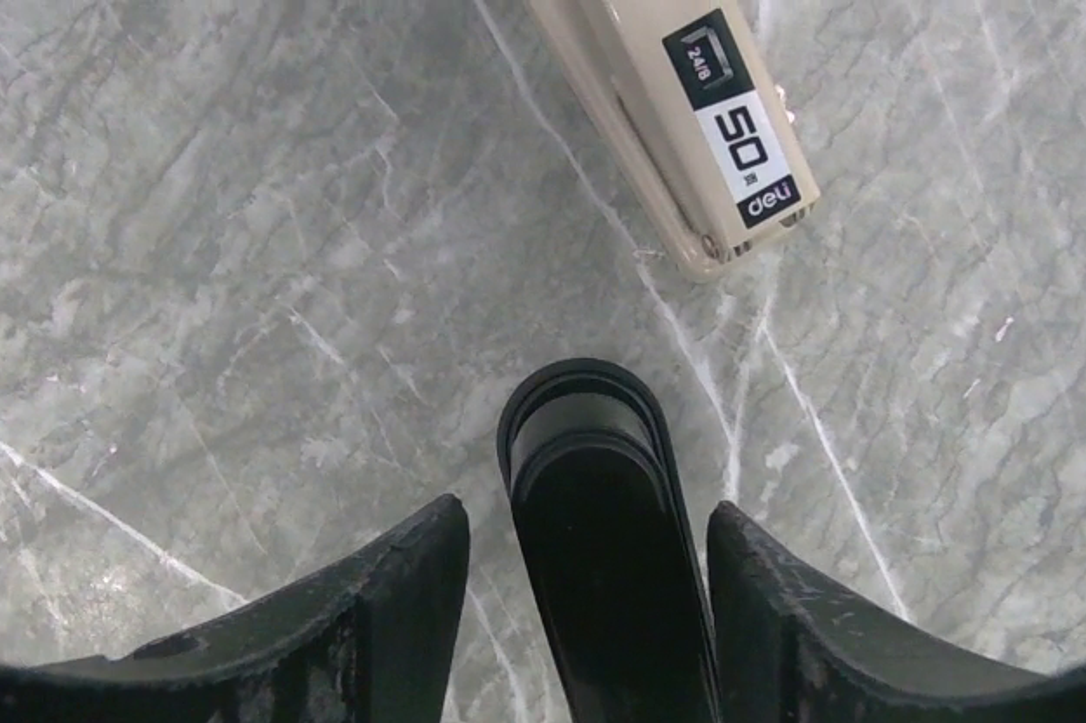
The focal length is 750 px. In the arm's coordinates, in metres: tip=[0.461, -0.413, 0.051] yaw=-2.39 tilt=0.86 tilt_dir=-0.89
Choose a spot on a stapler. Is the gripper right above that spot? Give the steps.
Stapler: at (666, 73)
Going straight down, the gripper lands at: (585, 509)
Error right in the picture: about 0.014 m
Error up in the picture: about 0.084 m
Picture right, in the arm's axes = (cos(yaw), sin(yaw)) = (cos(-2.39), sin(-2.39)) = (-0.731, -0.683)
Picture up, in the arm's axes = (-sin(yaw), cos(yaw)) = (0.683, -0.731)
Move = error right * picture right + error up * picture up = 0.014 * (-0.731, -0.683) + 0.084 * (0.683, -0.731) = (0.047, -0.071) m
New position = tip + move = (0.461, -0.413) + (0.047, -0.071) = (0.508, -0.484) m
Length of the move = sqrt(0.047^2 + (-0.071)^2) = 0.085 m
Lined up (within 0.02 m)? 0.085 >= 0.02, so no
